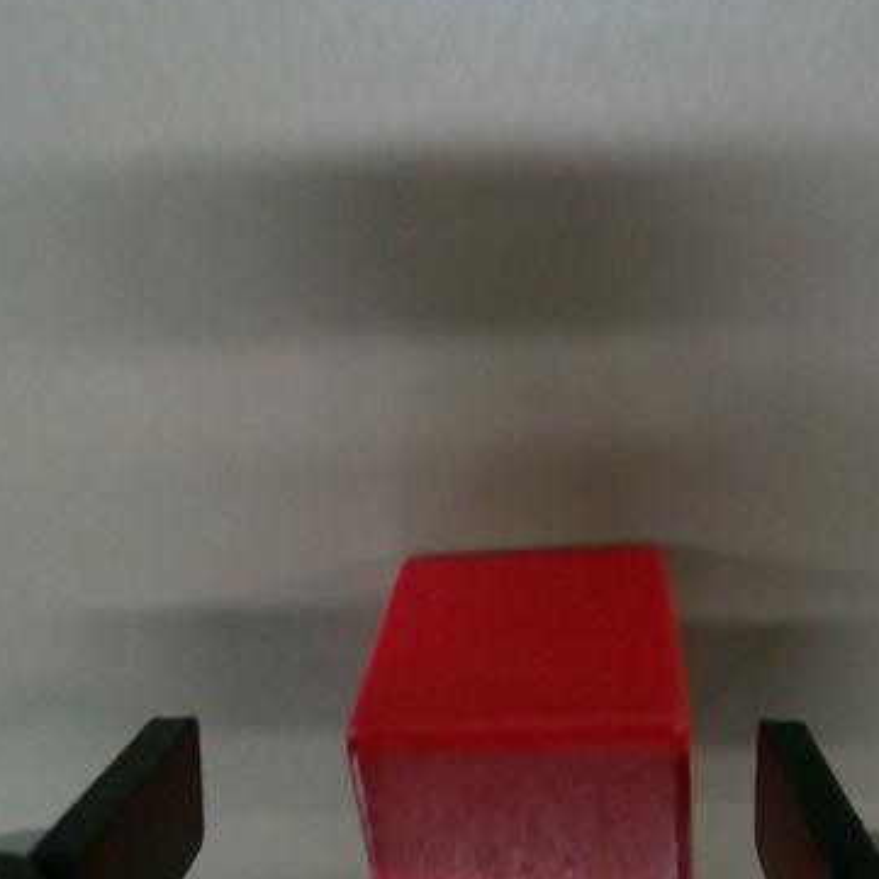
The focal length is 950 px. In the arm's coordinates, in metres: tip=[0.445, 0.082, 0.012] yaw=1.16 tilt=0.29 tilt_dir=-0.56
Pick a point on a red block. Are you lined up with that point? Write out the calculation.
Red block: pixel (519, 726)
Spot straight below the gripper: (481, 742)
Error right in the image ≈ 0.009 m
Error up in the image ≈ 0.026 m
Image right, in the arm's axes = (cos(yaw), sin(yaw)) = (cos(1.16), sin(1.16)) = (0.399, 0.917)
Image up, in the arm's axes = (-sin(yaw), cos(yaw)) = (-0.917, 0.399)
Move = error right · image right + error up · image up = 0.009 · (0.399, 0.917) + 0.026 · (-0.917, 0.399) = (-0.020, 0.019) m
Target = tip + move = (0.445, 0.082) + (-0.020, 0.019) = (0.425, 0.101) m
Length of the move = √((-0.020)² + 0.019²) = 0.028 m
Lined up (within 0.02 m)? 0.028 ≥ 0.02, so no
